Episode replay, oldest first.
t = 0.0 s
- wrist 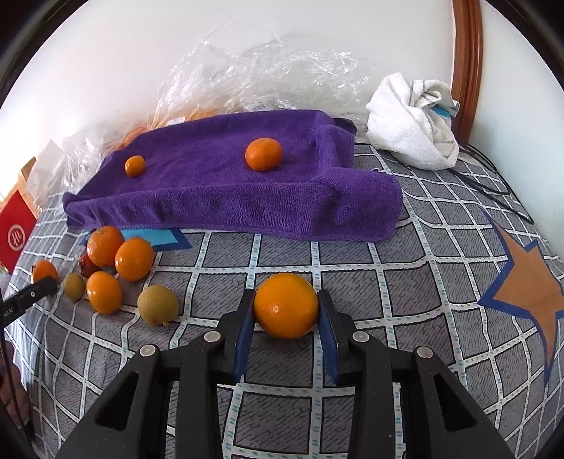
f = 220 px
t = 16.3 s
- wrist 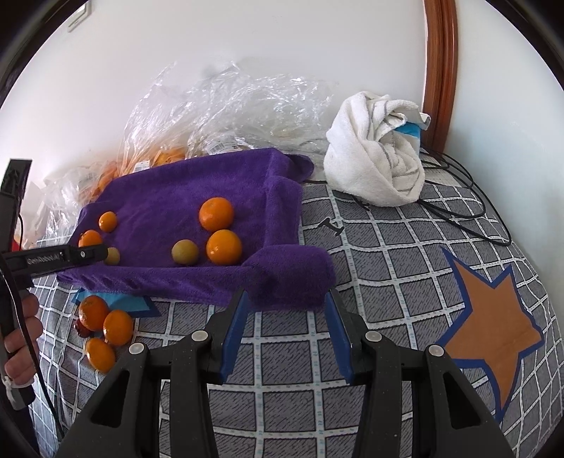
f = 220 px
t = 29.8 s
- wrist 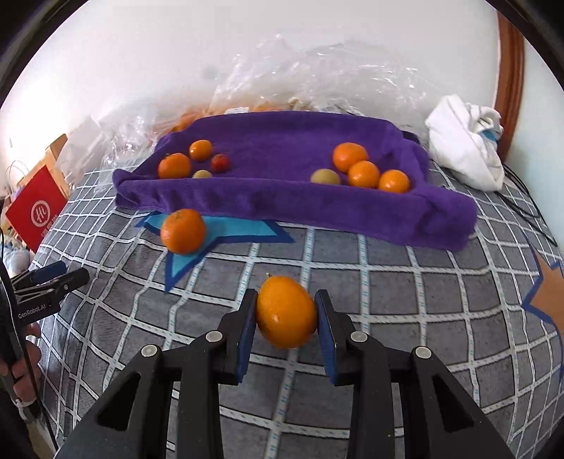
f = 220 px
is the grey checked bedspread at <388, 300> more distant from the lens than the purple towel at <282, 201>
no
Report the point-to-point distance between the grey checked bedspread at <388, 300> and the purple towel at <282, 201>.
111 millimetres
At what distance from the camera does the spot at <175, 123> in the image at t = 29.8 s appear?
344 millimetres
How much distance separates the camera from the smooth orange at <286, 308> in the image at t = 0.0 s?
97 millimetres
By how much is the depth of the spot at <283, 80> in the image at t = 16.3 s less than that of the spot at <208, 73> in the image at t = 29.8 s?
92 millimetres
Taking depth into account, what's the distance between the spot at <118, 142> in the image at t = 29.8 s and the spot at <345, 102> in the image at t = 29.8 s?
442 millimetres
